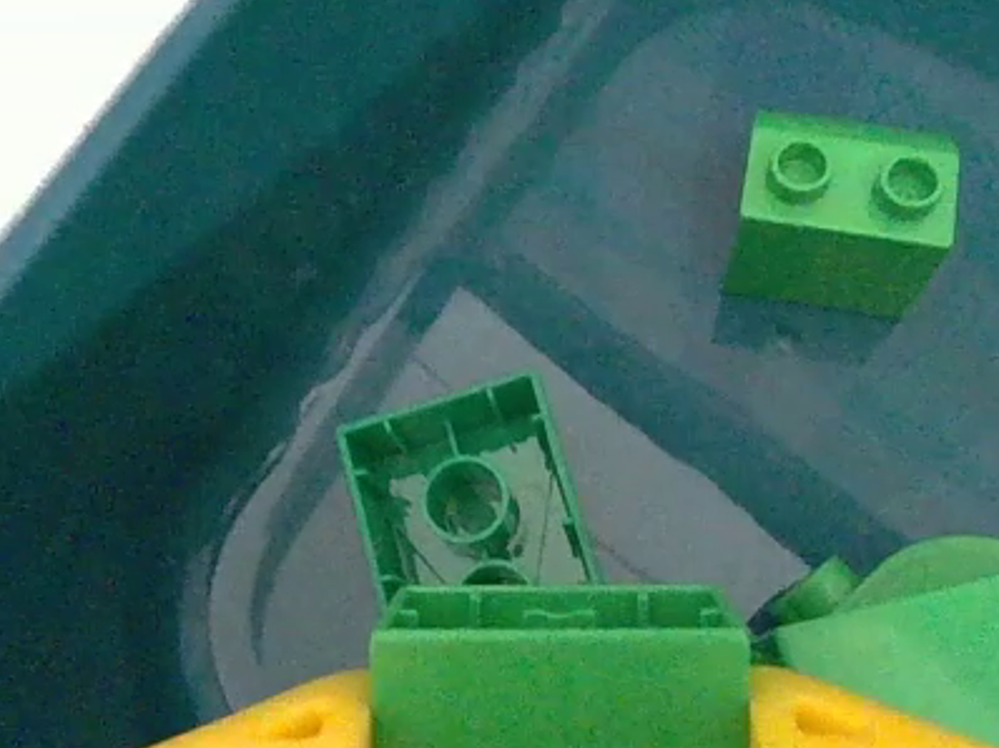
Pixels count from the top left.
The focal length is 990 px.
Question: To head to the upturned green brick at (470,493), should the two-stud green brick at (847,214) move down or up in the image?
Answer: down

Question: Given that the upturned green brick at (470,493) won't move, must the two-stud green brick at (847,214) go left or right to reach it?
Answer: left

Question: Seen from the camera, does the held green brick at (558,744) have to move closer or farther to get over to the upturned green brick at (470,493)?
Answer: farther

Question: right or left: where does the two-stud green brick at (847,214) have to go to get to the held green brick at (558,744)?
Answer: left

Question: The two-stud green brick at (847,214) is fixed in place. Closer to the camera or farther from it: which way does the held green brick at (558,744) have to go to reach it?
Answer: farther

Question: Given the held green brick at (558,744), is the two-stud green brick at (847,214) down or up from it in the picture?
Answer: up

